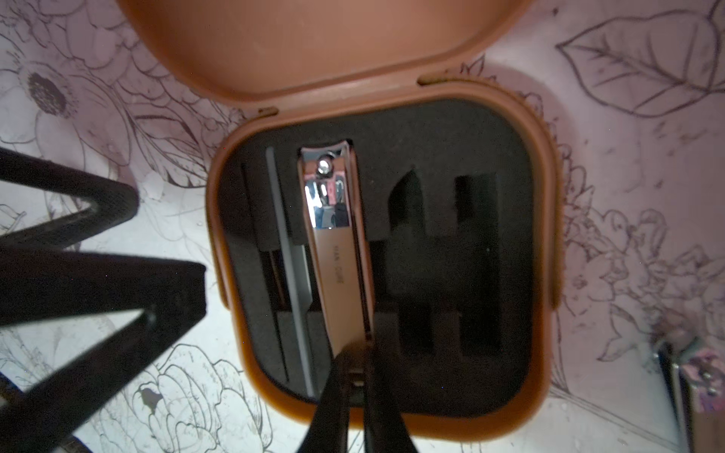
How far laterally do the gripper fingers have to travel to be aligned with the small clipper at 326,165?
Left by 0.011 metres.
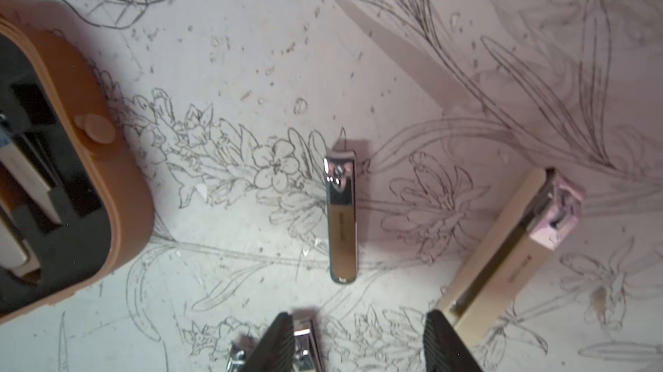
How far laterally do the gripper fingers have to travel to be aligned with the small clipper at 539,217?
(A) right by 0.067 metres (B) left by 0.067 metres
(A) right by 0.067 metres
